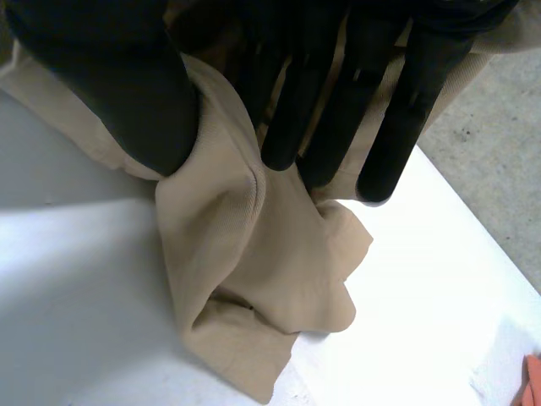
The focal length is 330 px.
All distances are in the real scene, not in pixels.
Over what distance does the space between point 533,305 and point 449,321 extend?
0.967 feet

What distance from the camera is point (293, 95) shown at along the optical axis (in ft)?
0.417

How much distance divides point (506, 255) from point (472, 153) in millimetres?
188

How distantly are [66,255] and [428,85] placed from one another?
6.28 inches

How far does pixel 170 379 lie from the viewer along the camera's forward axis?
145mm

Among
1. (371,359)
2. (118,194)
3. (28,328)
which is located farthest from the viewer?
(371,359)

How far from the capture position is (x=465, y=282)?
39.1cm

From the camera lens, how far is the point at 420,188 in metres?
0.489

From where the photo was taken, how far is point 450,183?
2.004 feet

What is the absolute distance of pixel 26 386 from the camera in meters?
0.119

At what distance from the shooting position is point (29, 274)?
0.135 meters

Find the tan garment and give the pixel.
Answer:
(253, 279)

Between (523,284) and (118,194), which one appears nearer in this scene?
(118,194)

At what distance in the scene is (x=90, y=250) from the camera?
0.153 meters

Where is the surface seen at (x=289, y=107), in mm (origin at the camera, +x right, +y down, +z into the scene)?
(8, -36, 128)

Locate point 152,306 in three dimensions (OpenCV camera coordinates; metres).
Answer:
(-0.054, 0.050, 0.156)

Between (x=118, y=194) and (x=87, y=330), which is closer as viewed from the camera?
(x=87, y=330)

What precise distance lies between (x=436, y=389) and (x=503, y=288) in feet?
0.955
